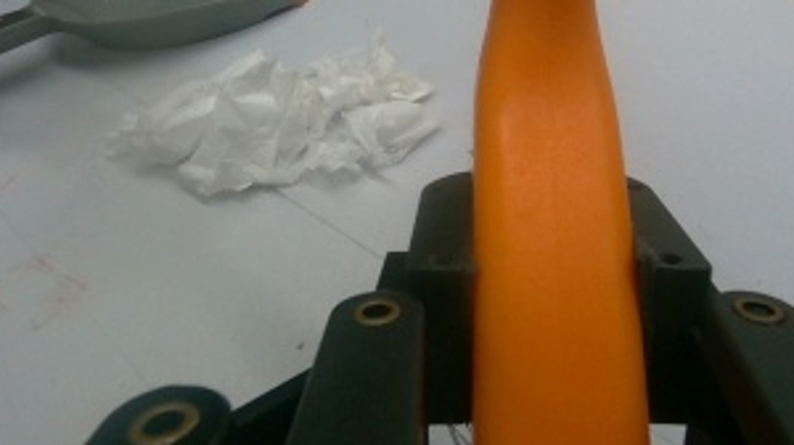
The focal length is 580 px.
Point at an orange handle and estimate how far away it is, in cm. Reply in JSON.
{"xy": [562, 414], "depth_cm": 7.0}
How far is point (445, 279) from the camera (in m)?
0.08
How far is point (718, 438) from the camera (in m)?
0.07
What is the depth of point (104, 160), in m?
0.31
